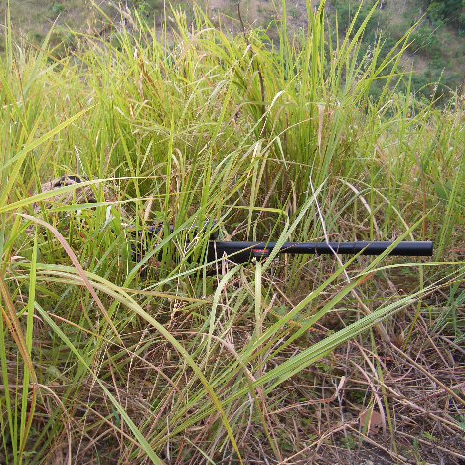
How far into the scene is the black rifle at (x=292, y=247), counting from the camera? In feet, please. Answer in JSON. Answer: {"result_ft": 7.2}
